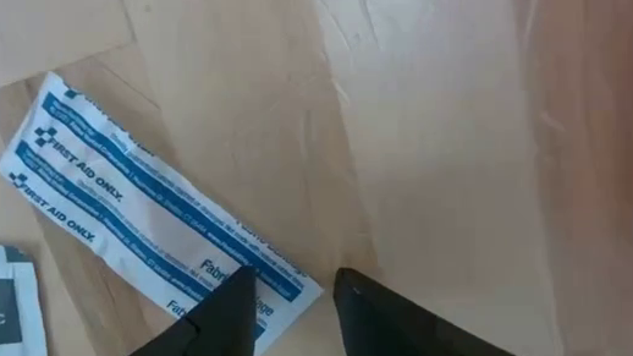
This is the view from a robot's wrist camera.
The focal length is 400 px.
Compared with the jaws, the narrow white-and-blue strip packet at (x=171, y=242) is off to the left.
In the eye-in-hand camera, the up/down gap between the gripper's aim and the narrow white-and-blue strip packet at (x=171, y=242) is 1.3 cm up.
